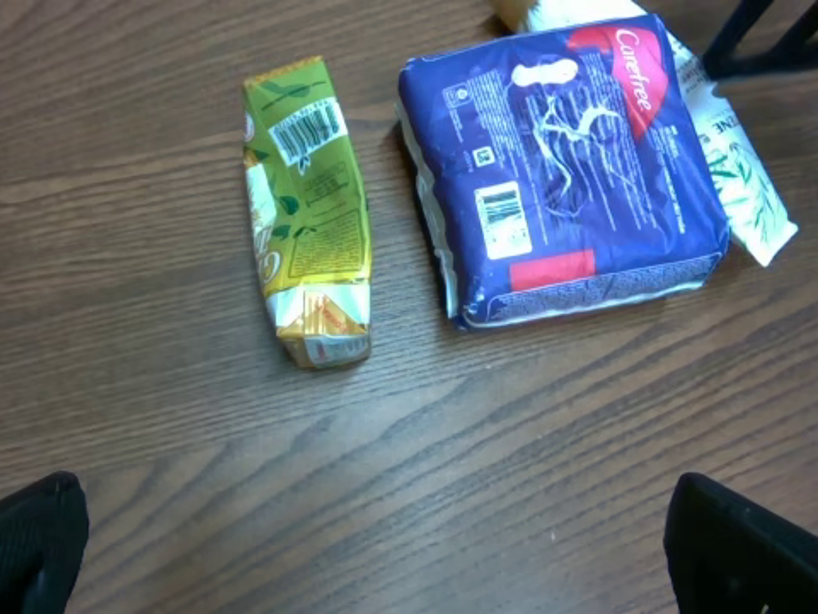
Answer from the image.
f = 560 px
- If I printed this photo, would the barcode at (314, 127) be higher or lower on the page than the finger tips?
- Higher
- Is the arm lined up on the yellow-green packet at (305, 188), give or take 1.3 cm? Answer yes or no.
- No
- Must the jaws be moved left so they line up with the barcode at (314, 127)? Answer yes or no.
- Yes
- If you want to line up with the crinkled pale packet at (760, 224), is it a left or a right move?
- Right
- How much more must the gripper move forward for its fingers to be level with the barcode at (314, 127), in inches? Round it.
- ~7 in
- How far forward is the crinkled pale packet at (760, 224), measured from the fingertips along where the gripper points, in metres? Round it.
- ~0.19 m
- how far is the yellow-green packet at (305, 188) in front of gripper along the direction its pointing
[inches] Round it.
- ~7 in
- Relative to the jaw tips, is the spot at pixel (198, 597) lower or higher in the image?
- Lower
